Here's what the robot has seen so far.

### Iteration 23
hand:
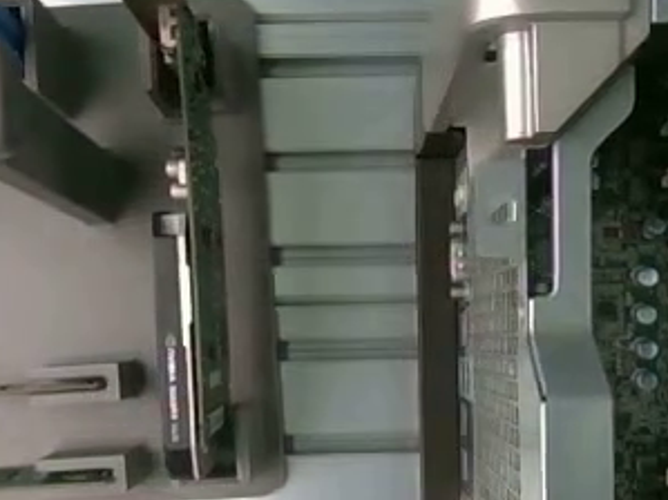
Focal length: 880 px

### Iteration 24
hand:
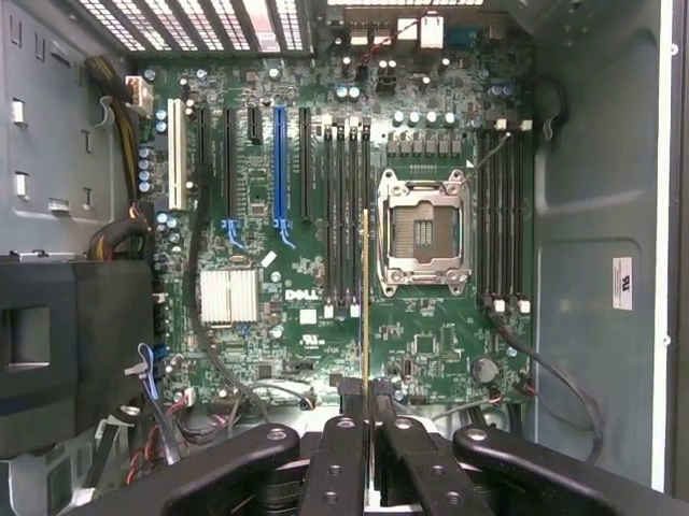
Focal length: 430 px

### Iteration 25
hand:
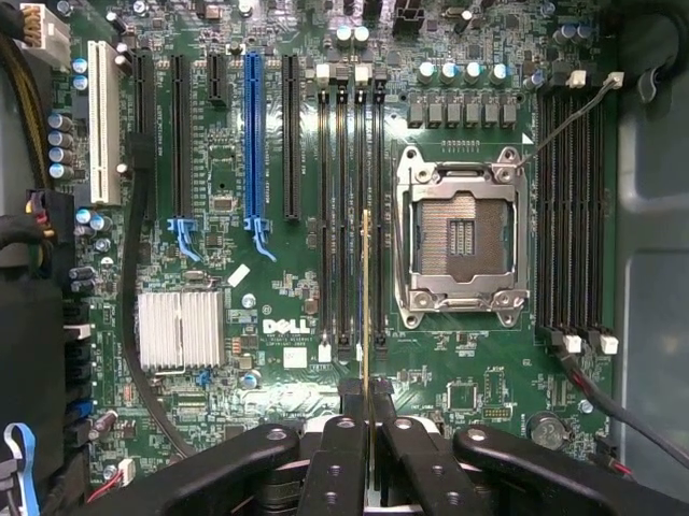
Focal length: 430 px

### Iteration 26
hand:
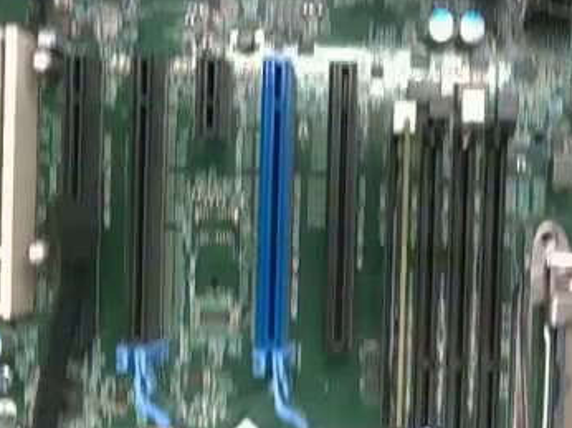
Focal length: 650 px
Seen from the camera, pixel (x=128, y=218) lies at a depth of 22 cm.
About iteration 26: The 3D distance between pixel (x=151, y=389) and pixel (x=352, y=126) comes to 11 cm.
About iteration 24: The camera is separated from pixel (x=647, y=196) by 22 cm.
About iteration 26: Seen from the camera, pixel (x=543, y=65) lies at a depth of 20 cm.
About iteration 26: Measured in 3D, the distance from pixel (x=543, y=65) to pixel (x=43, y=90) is 16 cm.
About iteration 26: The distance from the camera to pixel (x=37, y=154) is 22 cm.
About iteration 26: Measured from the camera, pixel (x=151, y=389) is 21 cm away.
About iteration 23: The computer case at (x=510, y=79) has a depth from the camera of 22 cm.
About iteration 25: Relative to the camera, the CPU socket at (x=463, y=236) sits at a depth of 24 cm.
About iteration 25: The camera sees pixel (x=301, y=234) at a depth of 24 cm.
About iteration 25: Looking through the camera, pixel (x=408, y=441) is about 10 cm away.
